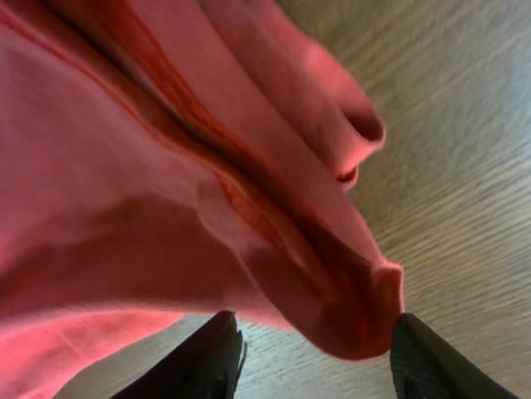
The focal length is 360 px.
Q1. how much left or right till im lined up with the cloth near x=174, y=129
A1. Just about 0.037 meters to the left.

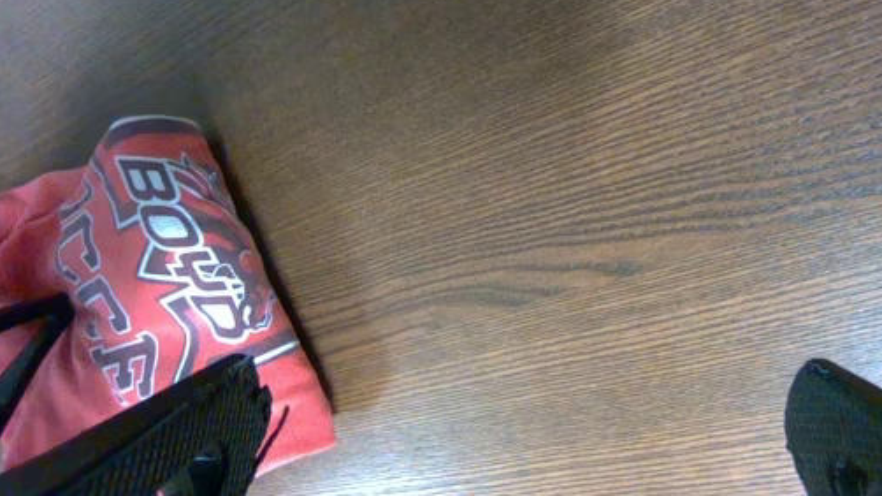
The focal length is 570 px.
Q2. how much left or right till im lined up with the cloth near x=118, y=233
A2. Just about 0.200 meters to the left.

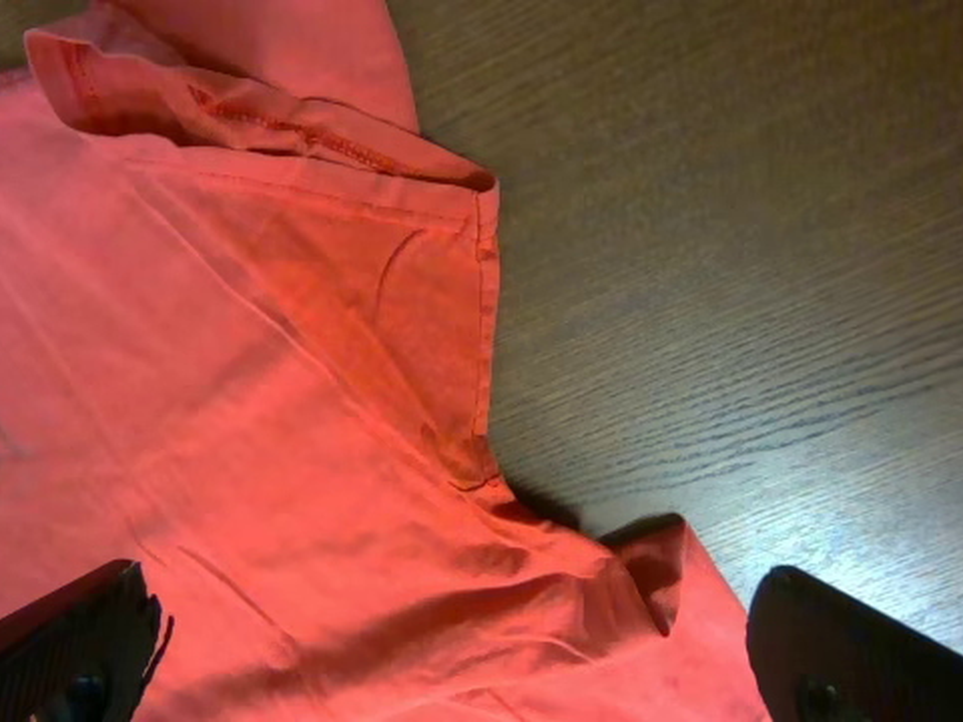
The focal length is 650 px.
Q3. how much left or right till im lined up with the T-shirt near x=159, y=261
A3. Just about 0.124 meters to the left.

